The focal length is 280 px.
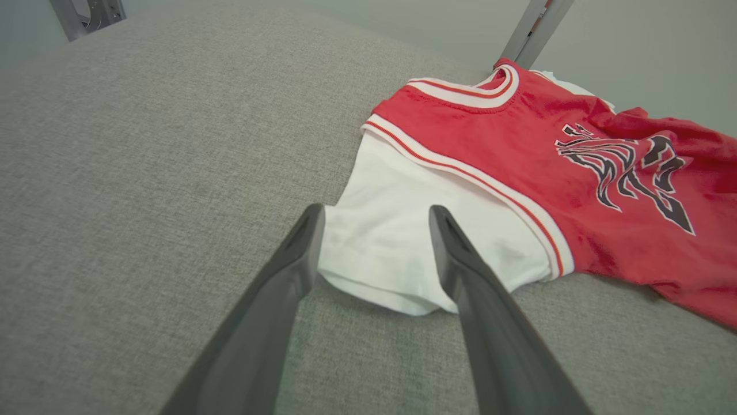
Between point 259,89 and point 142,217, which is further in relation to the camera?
point 259,89

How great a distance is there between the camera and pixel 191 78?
20.6 cm

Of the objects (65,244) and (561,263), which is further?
(561,263)

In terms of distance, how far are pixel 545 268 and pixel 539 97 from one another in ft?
0.677

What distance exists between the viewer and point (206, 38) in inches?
9.91

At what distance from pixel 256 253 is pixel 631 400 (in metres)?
0.202

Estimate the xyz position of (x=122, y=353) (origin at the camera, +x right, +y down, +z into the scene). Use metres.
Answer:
(-0.095, 0.060, 0.103)

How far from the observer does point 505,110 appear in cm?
25.6

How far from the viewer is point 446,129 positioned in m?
0.217

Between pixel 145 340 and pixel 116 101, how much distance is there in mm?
158

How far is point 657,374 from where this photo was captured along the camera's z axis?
141 millimetres

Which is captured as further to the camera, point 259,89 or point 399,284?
point 259,89

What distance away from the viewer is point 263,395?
0.060 metres

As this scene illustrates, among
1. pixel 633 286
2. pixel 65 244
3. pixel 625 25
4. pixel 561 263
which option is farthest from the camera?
pixel 625 25

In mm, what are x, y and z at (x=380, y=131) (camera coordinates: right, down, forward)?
(8, -46, 192)

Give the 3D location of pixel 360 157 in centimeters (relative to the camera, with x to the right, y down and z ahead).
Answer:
(-0.5, -2.7, 18.2)

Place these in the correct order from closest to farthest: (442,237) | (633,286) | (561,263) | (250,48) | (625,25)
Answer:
1. (442,237)
2. (561,263)
3. (633,286)
4. (250,48)
5. (625,25)

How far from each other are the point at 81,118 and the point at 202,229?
4.58 inches

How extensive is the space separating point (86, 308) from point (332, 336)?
0.101 m

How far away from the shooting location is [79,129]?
6.18 inches

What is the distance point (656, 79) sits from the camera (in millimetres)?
589

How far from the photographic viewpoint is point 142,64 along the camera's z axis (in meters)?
0.208

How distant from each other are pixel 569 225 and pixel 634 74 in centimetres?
70.6
